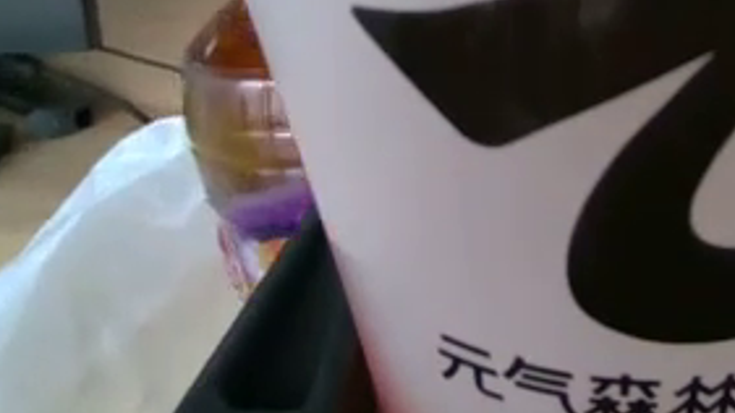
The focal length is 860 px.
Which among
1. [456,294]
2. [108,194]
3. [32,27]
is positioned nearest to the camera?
[456,294]

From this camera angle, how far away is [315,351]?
0.09 m

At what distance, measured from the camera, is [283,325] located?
9.6 cm

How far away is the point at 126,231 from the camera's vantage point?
26.9 centimetres

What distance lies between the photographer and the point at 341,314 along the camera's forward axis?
94 mm

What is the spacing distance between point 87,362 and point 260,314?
0.656 ft

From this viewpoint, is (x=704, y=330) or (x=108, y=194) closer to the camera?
(x=704, y=330)

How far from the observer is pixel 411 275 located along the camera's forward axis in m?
0.07

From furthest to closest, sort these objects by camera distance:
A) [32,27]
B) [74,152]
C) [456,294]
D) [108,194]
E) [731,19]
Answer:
[74,152]
[32,27]
[108,194]
[456,294]
[731,19]

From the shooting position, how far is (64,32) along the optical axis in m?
0.49

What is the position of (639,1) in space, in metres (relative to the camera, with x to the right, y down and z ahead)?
(0.016, -0.012, 0.048)

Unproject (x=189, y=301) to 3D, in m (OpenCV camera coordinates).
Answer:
(-0.053, 0.030, 0.286)

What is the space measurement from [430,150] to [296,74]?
13 millimetres

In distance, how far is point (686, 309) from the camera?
62 mm

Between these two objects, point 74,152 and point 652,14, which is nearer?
point 652,14

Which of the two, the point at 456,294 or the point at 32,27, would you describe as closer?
the point at 456,294

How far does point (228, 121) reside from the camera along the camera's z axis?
19.0cm

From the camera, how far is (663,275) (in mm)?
60

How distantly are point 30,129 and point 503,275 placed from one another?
0.64 metres

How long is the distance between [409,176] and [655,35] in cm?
2.2

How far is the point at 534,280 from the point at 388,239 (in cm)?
1.3

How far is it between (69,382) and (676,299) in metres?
0.24

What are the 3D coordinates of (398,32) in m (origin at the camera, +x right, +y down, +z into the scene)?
(0.002, -0.011, 0.056)
